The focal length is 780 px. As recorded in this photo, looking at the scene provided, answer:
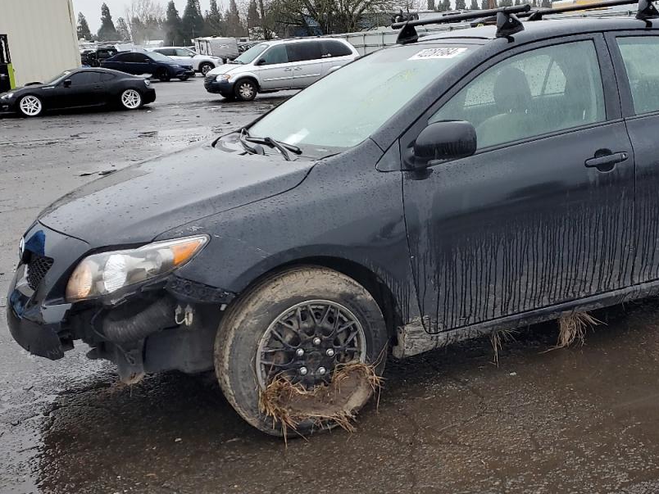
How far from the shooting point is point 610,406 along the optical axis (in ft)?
11.4

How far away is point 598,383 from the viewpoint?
12.1 feet

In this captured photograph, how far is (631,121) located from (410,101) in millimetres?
1180

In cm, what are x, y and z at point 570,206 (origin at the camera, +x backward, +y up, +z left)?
(-367, 19, -117)

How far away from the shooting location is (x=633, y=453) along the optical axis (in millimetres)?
3086

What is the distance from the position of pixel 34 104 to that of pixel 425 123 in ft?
66.5

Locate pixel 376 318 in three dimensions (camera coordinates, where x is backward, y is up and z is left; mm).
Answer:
(-3436, -315, -210)

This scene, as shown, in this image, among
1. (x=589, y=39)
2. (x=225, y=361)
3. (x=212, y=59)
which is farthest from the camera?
(x=212, y=59)

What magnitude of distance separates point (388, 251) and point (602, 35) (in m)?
1.69

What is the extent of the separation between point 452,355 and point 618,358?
2.86 ft

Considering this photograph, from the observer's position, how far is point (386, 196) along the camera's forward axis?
134 inches

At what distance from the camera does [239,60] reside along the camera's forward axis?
81.2ft

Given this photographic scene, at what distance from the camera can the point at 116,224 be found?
10.9 ft

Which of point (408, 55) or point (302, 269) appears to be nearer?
point (302, 269)

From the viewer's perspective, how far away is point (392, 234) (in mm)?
3392

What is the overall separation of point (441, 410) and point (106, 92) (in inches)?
798

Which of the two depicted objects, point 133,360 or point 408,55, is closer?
point 133,360

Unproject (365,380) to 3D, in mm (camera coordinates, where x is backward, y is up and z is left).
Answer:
(-3486, -599, -165)

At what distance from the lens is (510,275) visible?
11.9 feet

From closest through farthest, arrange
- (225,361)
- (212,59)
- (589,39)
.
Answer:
(225,361)
(589,39)
(212,59)

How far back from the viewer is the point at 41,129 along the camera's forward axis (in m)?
18.5

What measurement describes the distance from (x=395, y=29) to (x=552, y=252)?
6.31 ft

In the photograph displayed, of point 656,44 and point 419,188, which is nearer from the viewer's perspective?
point 419,188
